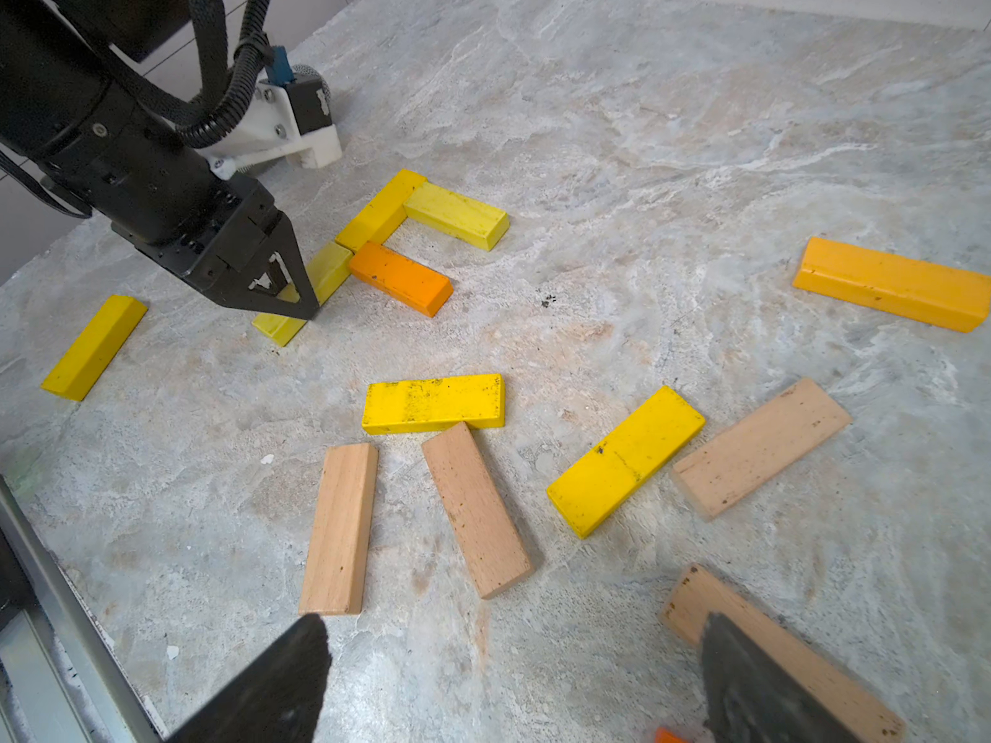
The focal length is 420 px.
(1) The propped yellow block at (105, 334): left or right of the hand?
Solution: Left.
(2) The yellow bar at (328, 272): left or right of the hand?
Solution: Left.
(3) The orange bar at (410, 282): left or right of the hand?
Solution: Left.
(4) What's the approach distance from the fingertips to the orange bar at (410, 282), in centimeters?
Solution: 25.4 centimeters.
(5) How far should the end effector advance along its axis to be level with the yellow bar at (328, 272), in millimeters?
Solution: 279 millimeters.
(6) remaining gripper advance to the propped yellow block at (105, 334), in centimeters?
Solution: 27.1 centimeters.
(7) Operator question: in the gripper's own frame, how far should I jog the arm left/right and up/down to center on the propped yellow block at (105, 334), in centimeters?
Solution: Left: 34.1 centimeters, then down: 2.7 centimeters.
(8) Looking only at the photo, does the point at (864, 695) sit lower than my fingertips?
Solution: Yes.
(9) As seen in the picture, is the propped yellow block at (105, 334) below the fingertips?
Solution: No.
